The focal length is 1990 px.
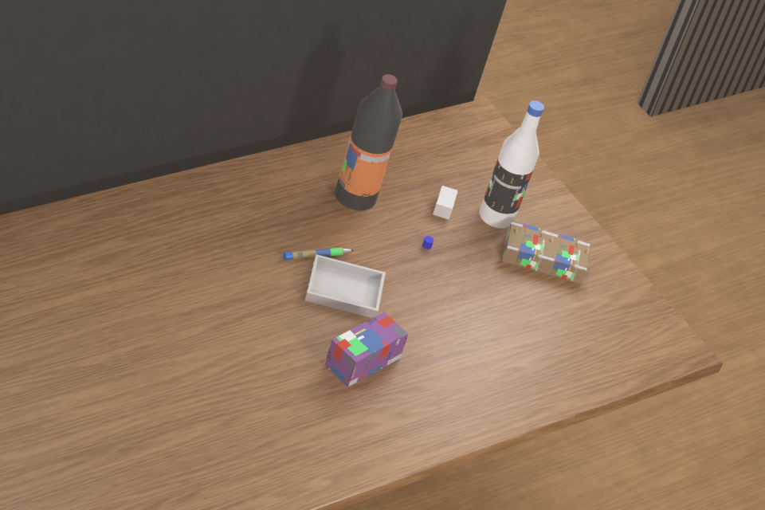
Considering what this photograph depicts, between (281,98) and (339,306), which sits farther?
(281,98)

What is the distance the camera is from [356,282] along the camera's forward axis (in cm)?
388.9

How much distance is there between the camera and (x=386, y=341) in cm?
369.5

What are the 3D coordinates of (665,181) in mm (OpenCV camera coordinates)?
(761, -198, 5335)

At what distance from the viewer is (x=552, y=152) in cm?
531.3

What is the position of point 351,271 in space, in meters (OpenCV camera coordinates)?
(-0.060, 0.032, 3.903)

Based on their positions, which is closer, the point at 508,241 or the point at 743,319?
the point at 508,241

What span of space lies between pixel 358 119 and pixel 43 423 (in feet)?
2.972

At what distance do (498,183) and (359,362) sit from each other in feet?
1.928

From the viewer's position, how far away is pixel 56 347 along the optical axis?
3593 mm

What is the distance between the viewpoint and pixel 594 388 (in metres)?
3.831

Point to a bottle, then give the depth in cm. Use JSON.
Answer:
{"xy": [512, 171], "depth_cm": 400.4}

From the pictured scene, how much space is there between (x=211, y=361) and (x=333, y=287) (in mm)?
331

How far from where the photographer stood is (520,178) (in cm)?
401.7

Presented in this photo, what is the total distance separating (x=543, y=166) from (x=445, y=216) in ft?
1.034

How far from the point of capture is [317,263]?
3.901m

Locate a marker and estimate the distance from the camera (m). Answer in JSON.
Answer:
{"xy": [315, 252], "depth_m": 3.908}

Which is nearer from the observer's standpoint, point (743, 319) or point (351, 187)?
point (351, 187)

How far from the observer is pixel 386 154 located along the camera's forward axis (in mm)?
3958
